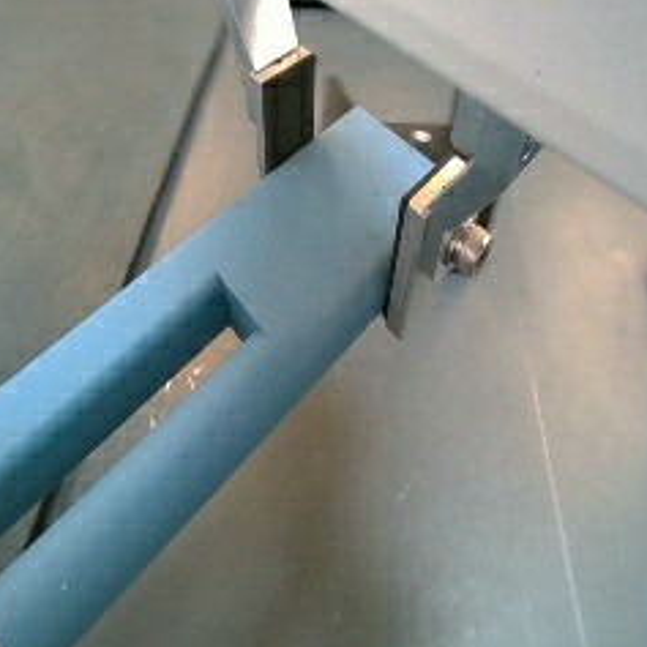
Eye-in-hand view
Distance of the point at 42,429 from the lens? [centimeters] I'd estimate 10.5 cm.
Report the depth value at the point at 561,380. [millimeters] It's about 242 mm away.
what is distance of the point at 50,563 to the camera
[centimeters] I'd estimate 9.4 cm.
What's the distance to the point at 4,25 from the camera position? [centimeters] About 26.3 cm.
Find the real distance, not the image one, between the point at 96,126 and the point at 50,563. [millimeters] The distance is about 258 mm.
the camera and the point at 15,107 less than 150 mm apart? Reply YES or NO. NO
